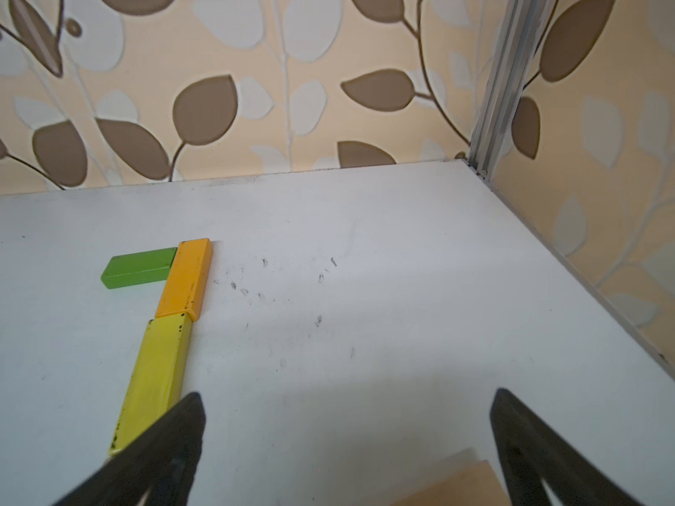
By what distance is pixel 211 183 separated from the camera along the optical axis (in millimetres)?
440

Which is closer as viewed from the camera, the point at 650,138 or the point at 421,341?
the point at 421,341

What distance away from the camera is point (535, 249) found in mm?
304

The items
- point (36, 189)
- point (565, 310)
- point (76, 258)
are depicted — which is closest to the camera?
point (565, 310)

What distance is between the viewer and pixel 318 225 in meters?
0.353

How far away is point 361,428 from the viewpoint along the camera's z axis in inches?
7.29

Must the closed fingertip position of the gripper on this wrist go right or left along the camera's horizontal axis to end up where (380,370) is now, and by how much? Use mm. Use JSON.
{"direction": "right", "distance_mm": 31}

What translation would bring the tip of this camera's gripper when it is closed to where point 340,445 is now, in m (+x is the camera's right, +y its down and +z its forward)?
(0.001, 0.062, 0.083)

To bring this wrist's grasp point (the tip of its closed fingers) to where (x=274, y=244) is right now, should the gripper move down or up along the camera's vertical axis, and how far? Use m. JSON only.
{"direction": "up", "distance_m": 0.058}

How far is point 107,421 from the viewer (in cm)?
19.3

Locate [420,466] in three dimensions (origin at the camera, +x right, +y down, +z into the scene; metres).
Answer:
(0.049, 0.118, 0.169)

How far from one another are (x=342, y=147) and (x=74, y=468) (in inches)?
17.04

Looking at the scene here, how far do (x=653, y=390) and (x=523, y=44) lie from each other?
398mm

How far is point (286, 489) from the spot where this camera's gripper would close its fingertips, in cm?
10.6

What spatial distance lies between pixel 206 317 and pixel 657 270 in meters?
0.412

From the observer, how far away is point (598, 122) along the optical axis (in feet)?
0.990

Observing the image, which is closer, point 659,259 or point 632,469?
point 632,469

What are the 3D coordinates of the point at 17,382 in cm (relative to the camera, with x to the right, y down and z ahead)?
(-23.9, 9.0, 21.5)

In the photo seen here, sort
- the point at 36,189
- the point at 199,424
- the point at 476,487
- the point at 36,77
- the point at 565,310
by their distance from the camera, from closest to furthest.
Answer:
the point at 199,424
the point at 476,487
the point at 565,310
the point at 36,77
the point at 36,189

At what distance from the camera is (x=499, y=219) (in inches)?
13.68

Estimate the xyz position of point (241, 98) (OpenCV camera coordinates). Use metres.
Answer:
(-0.135, -0.204, 0.400)

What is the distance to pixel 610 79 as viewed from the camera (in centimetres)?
28.8

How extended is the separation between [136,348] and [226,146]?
0.990 ft

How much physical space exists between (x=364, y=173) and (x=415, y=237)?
6.64 inches

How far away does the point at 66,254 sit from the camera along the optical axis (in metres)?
0.324

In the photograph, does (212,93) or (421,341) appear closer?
(421,341)

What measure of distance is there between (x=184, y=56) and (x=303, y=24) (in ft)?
0.519
